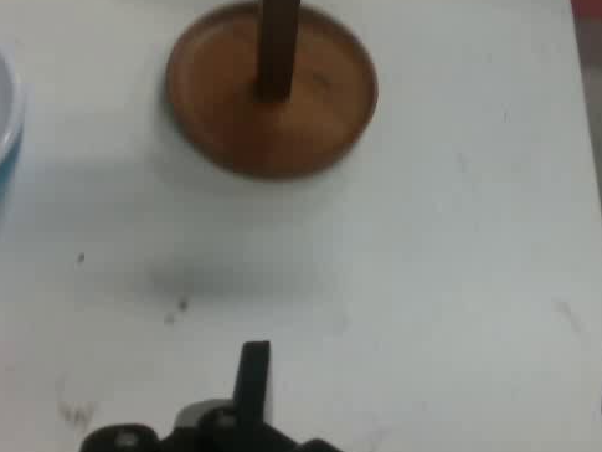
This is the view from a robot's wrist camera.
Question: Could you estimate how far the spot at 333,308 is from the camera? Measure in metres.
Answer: 0.46m

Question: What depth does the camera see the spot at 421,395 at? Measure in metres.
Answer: 0.44m

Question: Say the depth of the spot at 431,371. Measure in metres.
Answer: 0.45m

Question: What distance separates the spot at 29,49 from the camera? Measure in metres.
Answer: 0.54m

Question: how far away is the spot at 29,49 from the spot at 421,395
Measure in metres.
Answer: 0.36m

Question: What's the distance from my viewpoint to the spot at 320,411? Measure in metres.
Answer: 0.43m

